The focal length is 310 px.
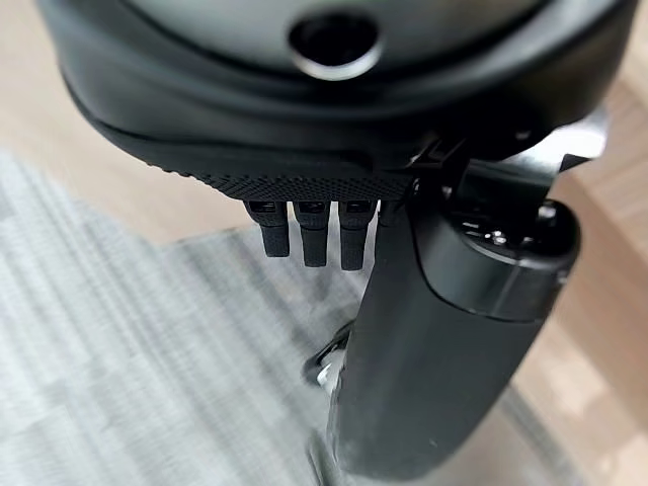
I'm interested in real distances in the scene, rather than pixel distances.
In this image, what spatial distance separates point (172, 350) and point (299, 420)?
0.258 m

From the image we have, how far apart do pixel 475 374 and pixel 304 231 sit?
0.121m

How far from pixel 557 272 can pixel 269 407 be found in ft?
1.916

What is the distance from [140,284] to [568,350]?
76.4 cm

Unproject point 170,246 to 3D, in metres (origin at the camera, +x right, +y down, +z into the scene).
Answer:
(-0.323, -0.017, 0.587)

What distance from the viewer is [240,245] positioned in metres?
0.599

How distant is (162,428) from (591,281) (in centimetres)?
78.5

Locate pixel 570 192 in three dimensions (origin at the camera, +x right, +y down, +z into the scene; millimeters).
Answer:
(427, -116, 569)

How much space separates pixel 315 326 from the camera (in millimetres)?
582

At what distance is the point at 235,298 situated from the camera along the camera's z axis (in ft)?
1.897

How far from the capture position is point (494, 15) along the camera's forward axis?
0.041 meters

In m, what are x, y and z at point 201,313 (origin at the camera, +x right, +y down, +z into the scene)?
(-0.254, 0.107, 0.566)

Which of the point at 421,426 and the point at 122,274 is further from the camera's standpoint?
the point at 122,274

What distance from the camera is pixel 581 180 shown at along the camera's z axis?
0.574 m

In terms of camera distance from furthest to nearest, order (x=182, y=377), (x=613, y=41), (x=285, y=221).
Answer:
(x=182, y=377) > (x=285, y=221) > (x=613, y=41)

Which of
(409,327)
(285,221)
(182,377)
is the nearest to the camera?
(409,327)

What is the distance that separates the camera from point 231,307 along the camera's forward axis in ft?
1.882

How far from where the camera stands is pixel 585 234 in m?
0.555

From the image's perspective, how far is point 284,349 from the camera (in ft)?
1.863

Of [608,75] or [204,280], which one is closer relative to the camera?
[608,75]

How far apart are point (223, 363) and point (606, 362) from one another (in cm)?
65.9

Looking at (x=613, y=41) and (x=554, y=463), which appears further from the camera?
(x=554, y=463)

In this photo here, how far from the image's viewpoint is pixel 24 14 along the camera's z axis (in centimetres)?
16.5
